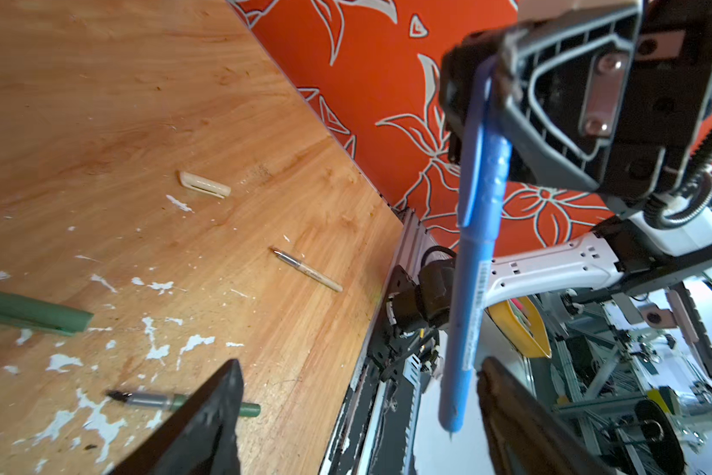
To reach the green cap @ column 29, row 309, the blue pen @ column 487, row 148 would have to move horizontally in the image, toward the left.
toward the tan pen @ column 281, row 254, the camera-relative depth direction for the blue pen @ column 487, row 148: farther
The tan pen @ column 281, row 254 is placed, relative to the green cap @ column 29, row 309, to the right in this shot.
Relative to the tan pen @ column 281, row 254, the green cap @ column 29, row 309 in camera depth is closer.
